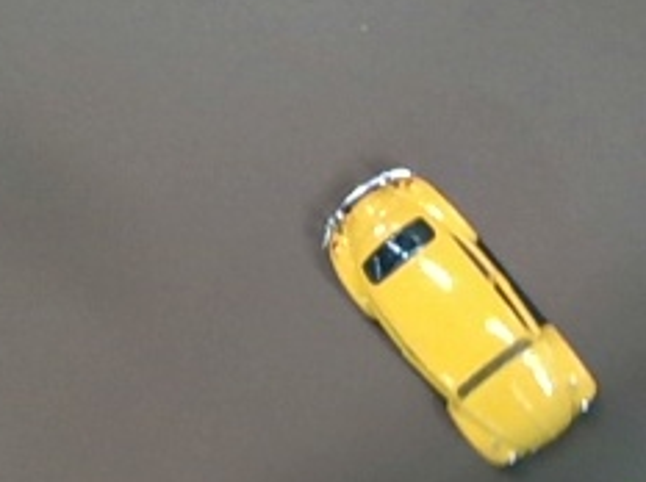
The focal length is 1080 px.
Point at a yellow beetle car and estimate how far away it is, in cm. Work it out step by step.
Location: (408, 256)
Edge pixels: (353, 190), (554, 436)
Size in pixels = √((554 - 353)² + (436 - 190)²) = 318 px
Real size ≈ 11.0 cm
Distance from the camera = focal length · real size / size in pixels = 1080 · 11.0 / 318 = 37.4 cm
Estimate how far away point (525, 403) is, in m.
0.363
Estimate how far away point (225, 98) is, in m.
0.373
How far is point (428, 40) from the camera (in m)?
0.364
